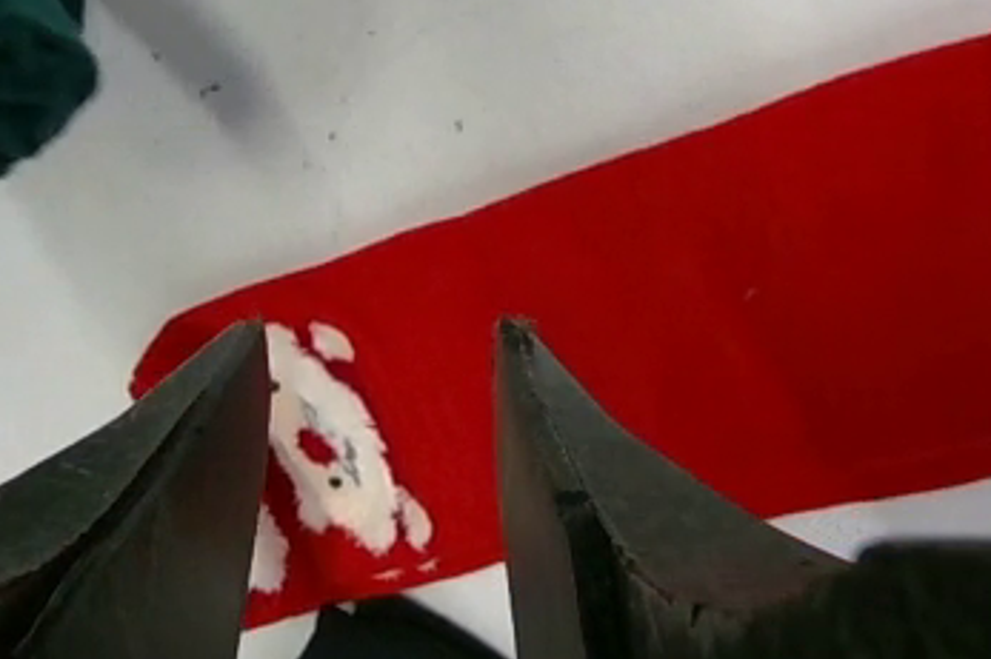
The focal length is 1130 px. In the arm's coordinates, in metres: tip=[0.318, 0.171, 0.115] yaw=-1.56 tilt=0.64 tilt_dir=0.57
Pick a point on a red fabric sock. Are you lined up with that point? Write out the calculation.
Red fabric sock: at (955, 266)
Going straight down, the gripper lands at: (575, 144)
Error right in the picture ≈ 0.076 m
Error up in the picture ≈ -0.015 m
Picture right, in the arm's axes = (cos(yaw), sin(yaw)) = (cos(-1.56), sin(-1.56)) = (0.011, -1.000)
Picture up, in the arm's axes = (-sin(yaw), cos(yaw)) = (1.000, 0.011)
Move = error right * picture right + error up * picture up = 0.076 * (0.011, -1.000) + (-0.015) * (1.000, 0.011) = (-0.014, -0.076) m
Target = tip + move = (0.318, 0.171) + (-0.014, -0.076) = (0.304, 0.095) m
Distance to move = sqrt((-0.014)^2 + (-0.076)^2) = 0.077 m
Lined up (within 0.02 m)? 0.077 >= 0.02, so no
